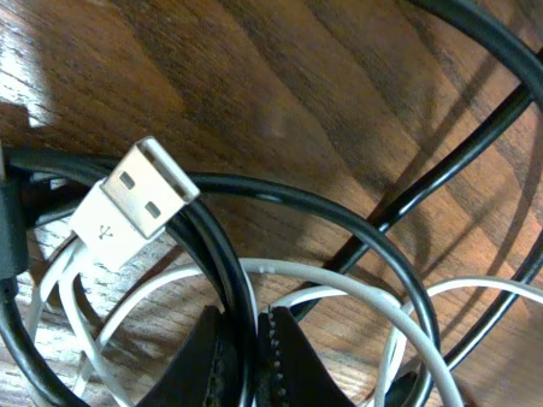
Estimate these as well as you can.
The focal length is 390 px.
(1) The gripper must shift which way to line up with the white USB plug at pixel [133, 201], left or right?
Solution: Left.
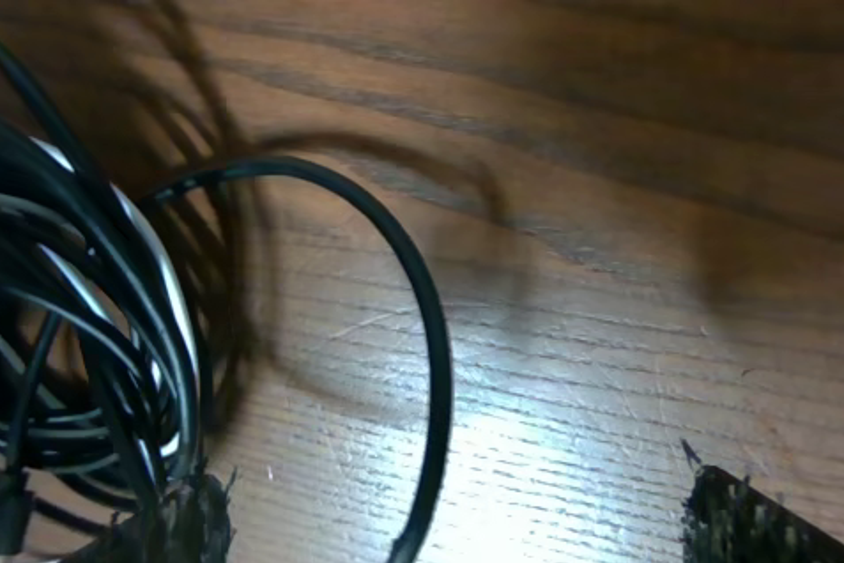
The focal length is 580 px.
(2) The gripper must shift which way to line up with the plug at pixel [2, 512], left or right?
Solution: Left.
